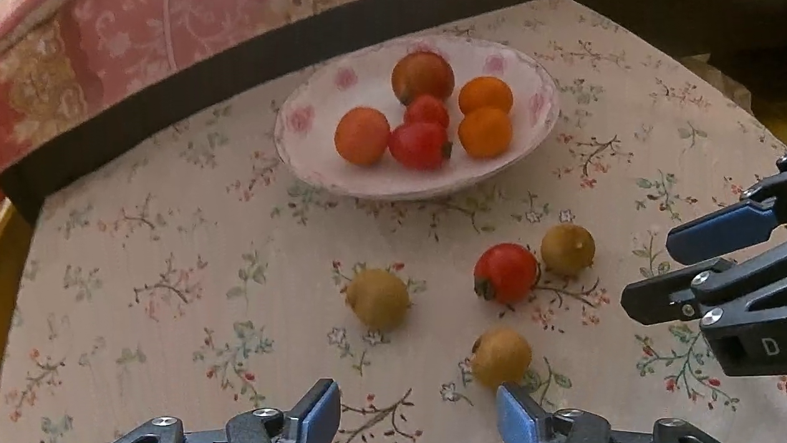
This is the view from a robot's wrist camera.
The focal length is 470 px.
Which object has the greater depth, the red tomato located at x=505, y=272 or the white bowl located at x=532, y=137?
white bowl
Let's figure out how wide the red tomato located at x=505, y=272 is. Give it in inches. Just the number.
1.2
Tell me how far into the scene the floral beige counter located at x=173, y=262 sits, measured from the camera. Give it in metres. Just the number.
0.266
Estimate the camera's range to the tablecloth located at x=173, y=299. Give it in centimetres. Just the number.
24.8
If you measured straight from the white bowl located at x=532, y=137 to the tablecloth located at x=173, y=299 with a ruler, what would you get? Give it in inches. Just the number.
9.0
